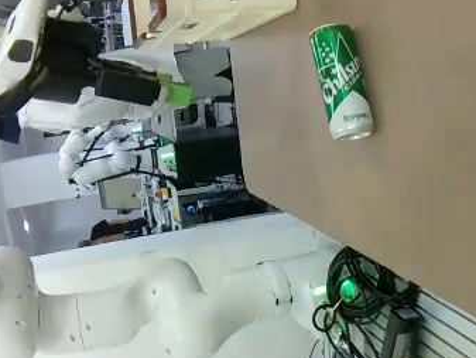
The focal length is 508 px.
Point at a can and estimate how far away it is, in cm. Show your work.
Location: (342, 79)
Opposite edges: (320, 86), (363, 76)
Apparent size = sqrt((363 - 320)^2 + (86 - 76)^2) = 44 px
Physical size ≈ 5.1 cm
Distance = focal length * physical size / apparent size = 508 * 5.1 / 44 = 58.9 cm
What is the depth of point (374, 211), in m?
0.616
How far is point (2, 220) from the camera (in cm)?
504.5
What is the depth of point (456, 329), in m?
0.713
